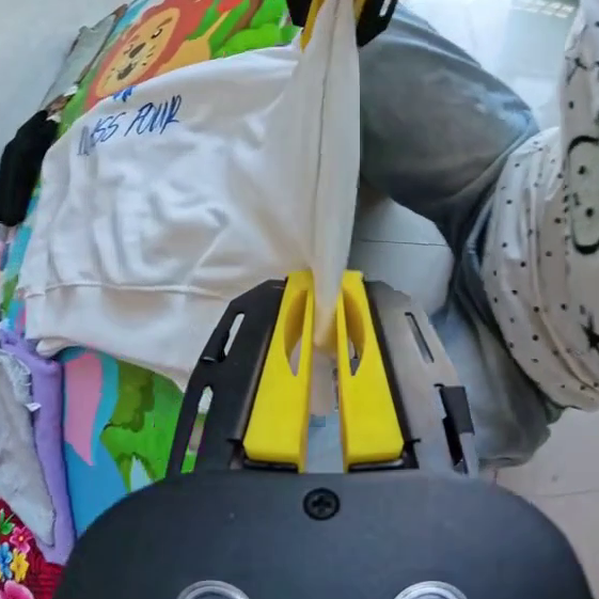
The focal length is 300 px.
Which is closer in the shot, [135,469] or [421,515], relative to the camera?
[421,515]

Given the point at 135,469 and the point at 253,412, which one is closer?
the point at 253,412

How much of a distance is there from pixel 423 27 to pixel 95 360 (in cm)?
84.3

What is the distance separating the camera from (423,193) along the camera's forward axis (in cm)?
55.9

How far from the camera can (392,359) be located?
8.2 centimetres

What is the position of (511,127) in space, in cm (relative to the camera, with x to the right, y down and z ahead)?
(39.3, -31.5, 40.9)

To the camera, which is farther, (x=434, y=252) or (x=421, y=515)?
(x=434, y=252)

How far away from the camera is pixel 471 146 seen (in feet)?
1.451

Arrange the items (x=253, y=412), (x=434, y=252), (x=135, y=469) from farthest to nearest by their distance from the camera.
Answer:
(x=434, y=252)
(x=135, y=469)
(x=253, y=412)

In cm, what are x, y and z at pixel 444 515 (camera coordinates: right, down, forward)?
(2.6, 4.1, 4.4)

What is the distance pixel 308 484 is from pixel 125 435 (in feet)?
1.597

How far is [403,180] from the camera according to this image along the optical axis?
571 mm

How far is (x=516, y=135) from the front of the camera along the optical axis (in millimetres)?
410

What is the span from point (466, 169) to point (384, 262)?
614 millimetres

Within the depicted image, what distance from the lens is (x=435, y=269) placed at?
39.32 inches

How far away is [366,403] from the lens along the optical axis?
0.238 ft

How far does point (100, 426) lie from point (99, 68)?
1020 millimetres

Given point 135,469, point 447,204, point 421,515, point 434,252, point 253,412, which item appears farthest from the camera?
point 434,252

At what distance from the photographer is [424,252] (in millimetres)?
1023

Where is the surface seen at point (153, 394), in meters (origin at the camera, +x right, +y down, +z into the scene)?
(-0.212, 0.139, 0.401)

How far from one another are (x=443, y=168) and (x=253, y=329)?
1.806ft

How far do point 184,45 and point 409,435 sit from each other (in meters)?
0.796

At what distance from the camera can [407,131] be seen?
1.593 feet
